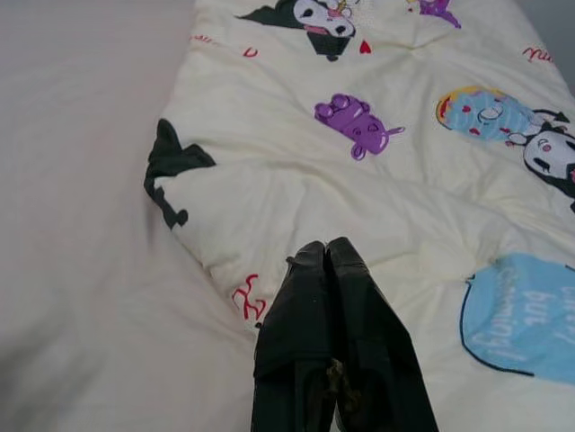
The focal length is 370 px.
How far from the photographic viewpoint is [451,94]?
51.9 centimetres

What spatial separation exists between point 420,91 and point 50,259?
0.517m

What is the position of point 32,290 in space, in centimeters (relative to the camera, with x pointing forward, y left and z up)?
(37.1, 26.1, -8.0)

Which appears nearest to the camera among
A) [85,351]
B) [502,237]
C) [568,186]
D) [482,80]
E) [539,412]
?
[539,412]

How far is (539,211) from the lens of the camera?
15.34 inches

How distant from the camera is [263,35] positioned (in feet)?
1.915

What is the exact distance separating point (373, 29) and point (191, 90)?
33.9 cm

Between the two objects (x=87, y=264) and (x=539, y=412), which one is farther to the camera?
(x=87, y=264)

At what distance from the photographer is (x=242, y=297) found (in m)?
0.330

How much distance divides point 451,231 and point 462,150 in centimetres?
21.7

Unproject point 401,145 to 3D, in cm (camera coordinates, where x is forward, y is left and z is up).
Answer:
(44.9, -14.1, 8.2)

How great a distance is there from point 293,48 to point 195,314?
423mm

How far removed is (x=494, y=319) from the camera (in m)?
0.224

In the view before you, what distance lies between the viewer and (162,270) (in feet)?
1.264

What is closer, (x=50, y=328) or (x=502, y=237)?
(x=502, y=237)

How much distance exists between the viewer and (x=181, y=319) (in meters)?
0.355

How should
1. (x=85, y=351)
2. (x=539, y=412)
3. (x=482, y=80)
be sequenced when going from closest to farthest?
(x=539, y=412) < (x=85, y=351) < (x=482, y=80)

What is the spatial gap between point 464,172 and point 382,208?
0.185 metres

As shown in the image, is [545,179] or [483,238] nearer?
[483,238]

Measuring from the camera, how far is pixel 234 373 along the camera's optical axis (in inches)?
12.83

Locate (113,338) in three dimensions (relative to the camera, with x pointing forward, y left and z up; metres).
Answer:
(0.343, 0.164, -0.120)

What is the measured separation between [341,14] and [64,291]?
23.85 inches

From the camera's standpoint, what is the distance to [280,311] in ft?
0.243
